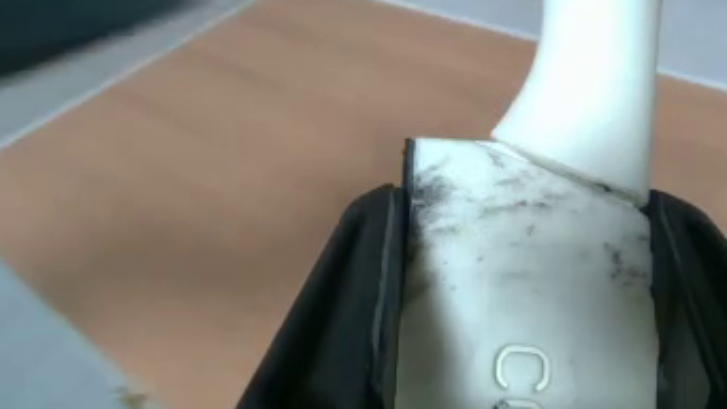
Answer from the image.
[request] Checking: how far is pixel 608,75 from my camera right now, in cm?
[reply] about 12.8 cm
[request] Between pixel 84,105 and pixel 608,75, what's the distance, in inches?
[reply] about 39.5 in
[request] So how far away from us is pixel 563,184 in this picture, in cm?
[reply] about 12.4 cm
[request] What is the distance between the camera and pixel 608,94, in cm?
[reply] about 12.7 cm
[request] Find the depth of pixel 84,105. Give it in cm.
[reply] about 103.2 cm
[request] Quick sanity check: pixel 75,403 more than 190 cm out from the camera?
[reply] no
